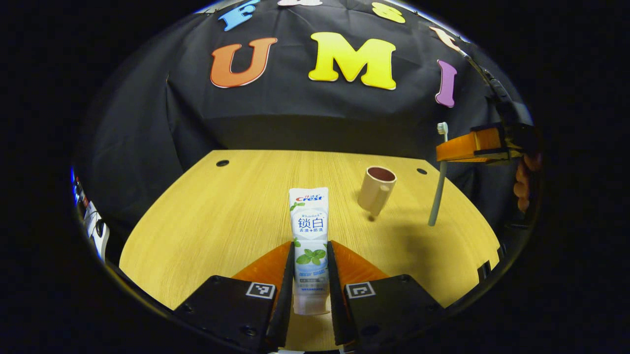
[request] How distant is the bench at (206, 221) from pixel (379, 261)?
A) 1209 millimeters B) 640 millimeters C) 339 millimeters
[reply] C
[request] I want to know how far the toothpaste at (310, 236) is from the camera.
A) 128 millimeters B) 208 millimeters
[reply] A
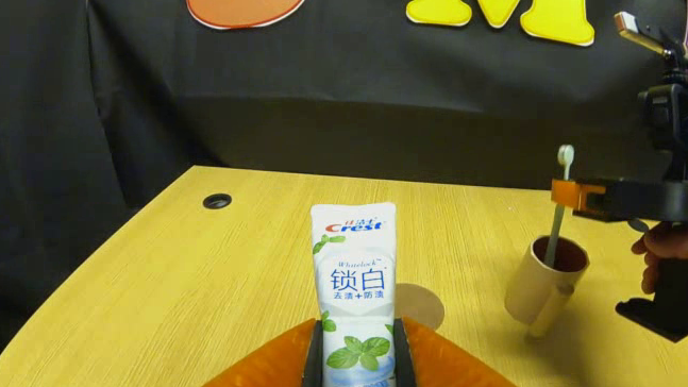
[request] How distant is the toothpaste at (358, 327) from the tan cup at (543, 284)?
A) 357 millimeters B) 230 millimeters
[reply] B
[request] I want to know how far pixel (183, 174) is from the camera.
A) 268 millimeters B) 123 millimeters C) 56 millimeters D) 587 millimeters
[reply] D
